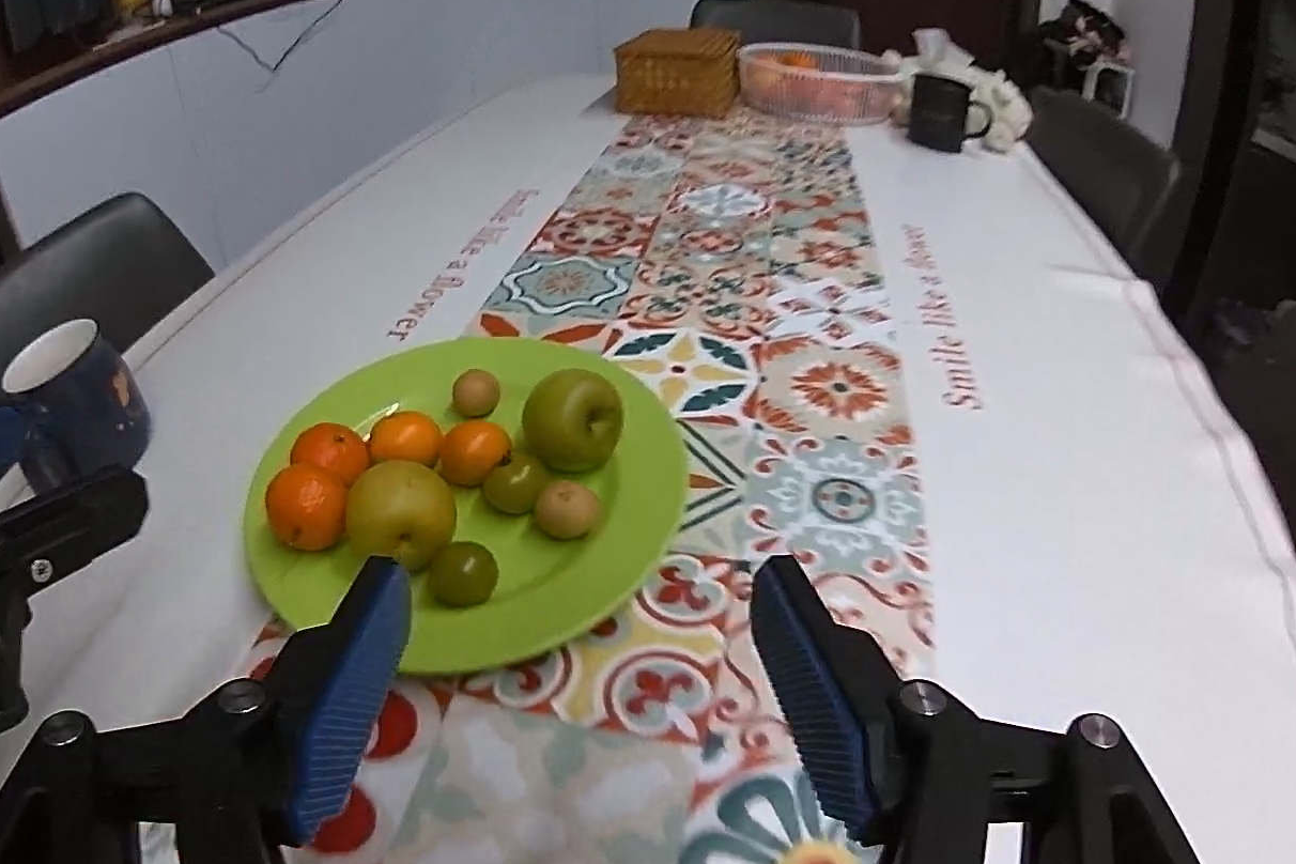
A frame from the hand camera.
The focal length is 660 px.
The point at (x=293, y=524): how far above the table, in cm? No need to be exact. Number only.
4

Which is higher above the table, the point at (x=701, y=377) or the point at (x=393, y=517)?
point at (x=393, y=517)

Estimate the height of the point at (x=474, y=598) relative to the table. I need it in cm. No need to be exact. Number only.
2

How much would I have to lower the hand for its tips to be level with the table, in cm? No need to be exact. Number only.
14

